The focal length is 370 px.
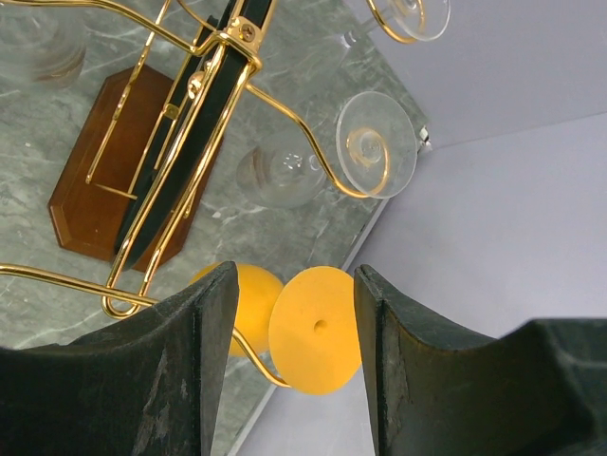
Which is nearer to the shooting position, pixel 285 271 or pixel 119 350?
pixel 119 350

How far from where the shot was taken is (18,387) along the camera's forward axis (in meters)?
0.044

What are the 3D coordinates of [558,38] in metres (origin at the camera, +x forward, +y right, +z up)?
(0.443, 0.298, 0.224)

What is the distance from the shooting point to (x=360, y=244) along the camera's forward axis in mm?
612

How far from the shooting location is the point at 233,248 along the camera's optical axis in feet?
1.565

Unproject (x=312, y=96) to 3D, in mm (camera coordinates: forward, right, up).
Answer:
(543, 3, 187)

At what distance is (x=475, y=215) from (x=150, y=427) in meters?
0.516

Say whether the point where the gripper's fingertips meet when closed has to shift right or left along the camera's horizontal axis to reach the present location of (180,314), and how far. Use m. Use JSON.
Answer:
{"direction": "left", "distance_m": 0.029}

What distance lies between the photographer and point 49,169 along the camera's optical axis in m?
0.372

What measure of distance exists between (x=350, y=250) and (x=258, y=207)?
0.564 ft

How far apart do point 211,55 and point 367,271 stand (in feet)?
0.437

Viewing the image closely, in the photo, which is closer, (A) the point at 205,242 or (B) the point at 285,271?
(A) the point at 205,242

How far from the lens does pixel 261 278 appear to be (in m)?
0.299

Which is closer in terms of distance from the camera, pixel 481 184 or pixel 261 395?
pixel 261 395

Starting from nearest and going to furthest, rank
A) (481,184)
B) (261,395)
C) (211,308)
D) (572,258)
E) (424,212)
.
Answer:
(211,308), (572,258), (261,395), (481,184), (424,212)

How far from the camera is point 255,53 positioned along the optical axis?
17.7 cm

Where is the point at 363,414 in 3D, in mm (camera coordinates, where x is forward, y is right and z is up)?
(430, 62, -219)

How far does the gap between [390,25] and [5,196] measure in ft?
1.250

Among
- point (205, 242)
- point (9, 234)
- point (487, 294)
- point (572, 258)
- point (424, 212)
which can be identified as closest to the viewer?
point (9, 234)

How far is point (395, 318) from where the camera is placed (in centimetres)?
8.7

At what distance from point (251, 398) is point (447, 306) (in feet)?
0.916

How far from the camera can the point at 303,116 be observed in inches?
21.05

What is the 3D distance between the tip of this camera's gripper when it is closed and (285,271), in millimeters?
373

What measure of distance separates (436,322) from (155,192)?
136 mm

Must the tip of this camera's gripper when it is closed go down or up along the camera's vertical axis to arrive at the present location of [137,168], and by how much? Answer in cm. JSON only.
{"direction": "up", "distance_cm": 7.7}

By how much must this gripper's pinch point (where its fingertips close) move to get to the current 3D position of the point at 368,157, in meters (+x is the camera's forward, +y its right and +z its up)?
(0.095, 0.041, 0.061)

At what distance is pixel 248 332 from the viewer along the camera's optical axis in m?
0.269
